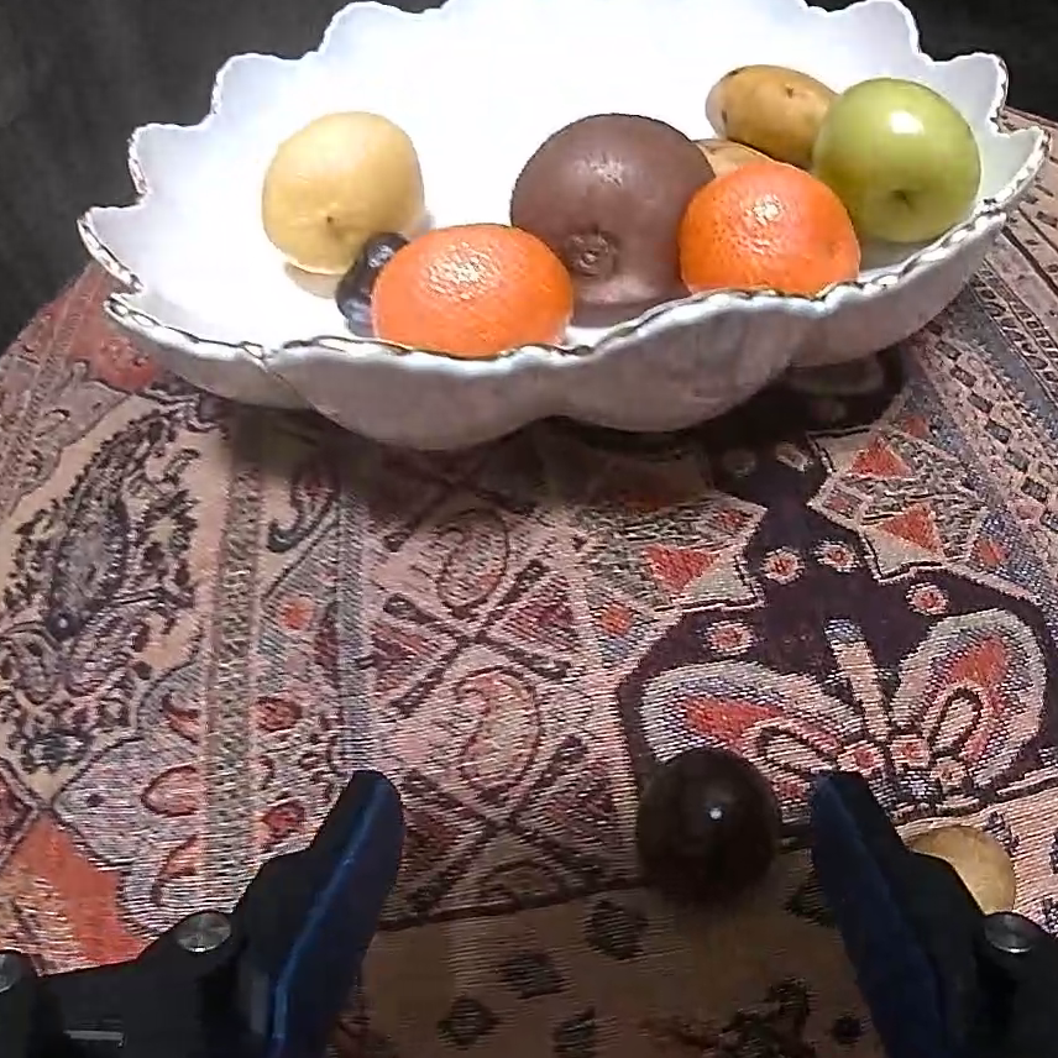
> Answer with the object that is smaller in real life, the yellow fruit at pixel (342, 179) or the dark brown round fruit at pixel (707, 827).
the dark brown round fruit
> Horizontal position check: is the dark brown round fruit at pixel (707, 827) right or left of the yellow fruit at pixel (342, 179) in the image?
right
> To reach the white scalloped bowl at pixel (507, 63), does the yellow fruit at pixel (342, 179) need to go left or right, judging by the image?
right
> Picture-wise, does getting the dark brown round fruit at pixel (707, 827) to the white scalloped bowl at pixel (507, 63) require moving it down or up?
up
> Considering only the vertical axis of the image, is the dark brown round fruit at pixel (707, 827) down or up from the yellow fruit at pixel (342, 179)?
down
> Toward the yellow fruit at pixel (342, 179): does the dark brown round fruit at pixel (707, 827) go closer to the camera or farther from the camera?
farther
